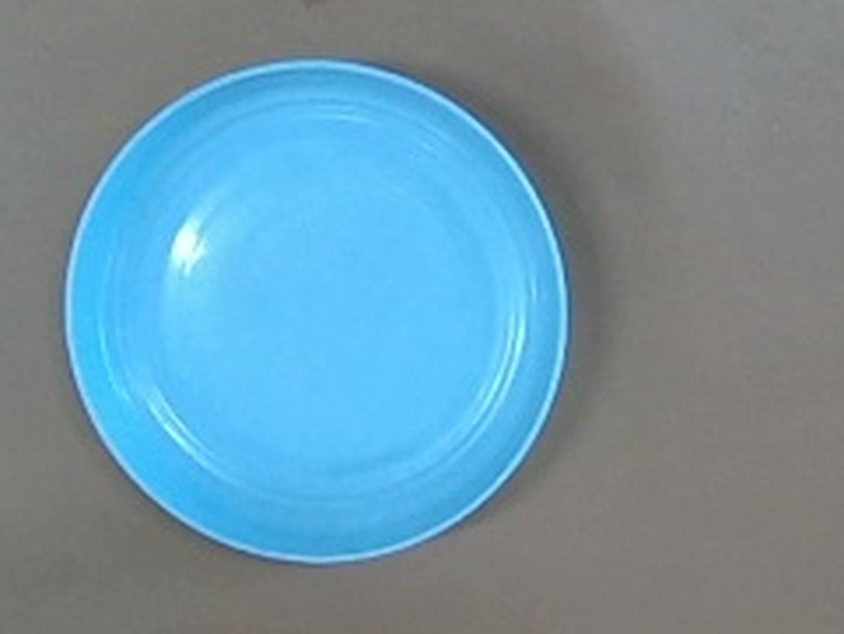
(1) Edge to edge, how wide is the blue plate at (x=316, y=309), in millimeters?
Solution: about 197 millimeters
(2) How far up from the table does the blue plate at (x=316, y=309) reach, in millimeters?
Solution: about 20 millimeters
